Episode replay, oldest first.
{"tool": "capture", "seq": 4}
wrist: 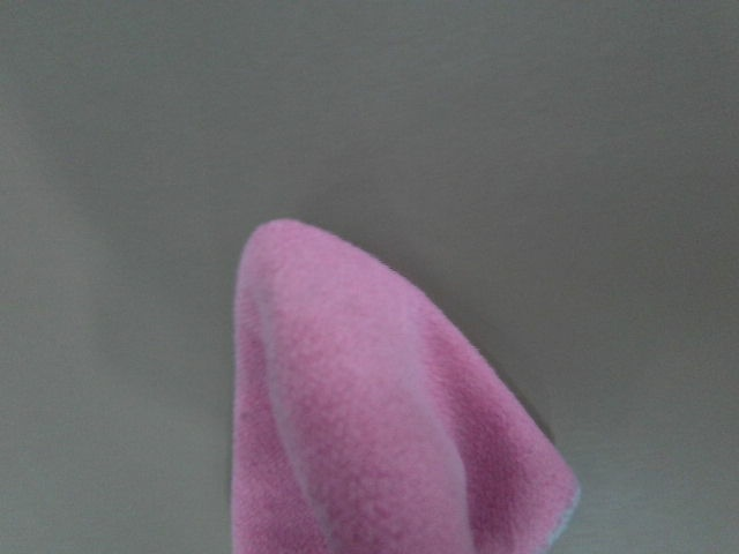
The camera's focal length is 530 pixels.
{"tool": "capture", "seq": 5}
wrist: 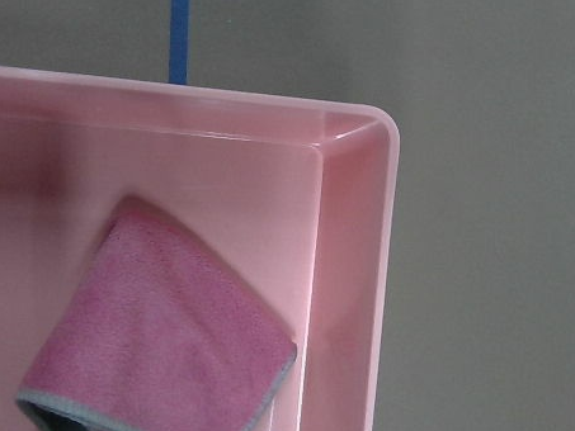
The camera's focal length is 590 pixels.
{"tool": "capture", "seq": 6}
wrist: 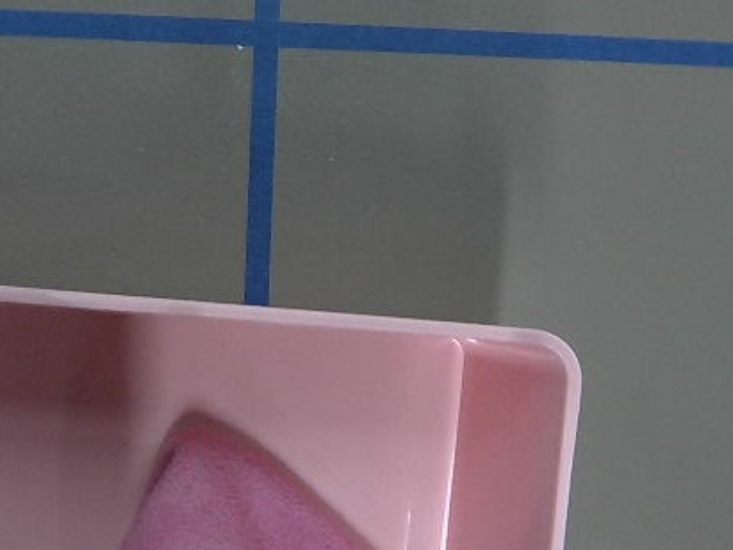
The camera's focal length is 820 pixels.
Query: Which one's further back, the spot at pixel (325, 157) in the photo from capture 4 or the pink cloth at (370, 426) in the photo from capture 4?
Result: the spot at pixel (325, 157) in the photo from capture 4
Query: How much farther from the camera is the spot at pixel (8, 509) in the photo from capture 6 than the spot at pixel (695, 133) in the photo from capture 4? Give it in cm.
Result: 17.2 cm
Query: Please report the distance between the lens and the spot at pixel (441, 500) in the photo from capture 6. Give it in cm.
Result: 34.2 cm
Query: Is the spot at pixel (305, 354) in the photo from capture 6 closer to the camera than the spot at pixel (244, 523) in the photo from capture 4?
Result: nope
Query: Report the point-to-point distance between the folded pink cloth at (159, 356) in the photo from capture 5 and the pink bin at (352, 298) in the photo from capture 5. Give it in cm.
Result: 11.2 cm
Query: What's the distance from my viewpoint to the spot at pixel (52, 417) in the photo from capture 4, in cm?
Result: 18.6 cm
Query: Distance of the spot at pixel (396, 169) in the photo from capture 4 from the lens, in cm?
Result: 15.9 cm
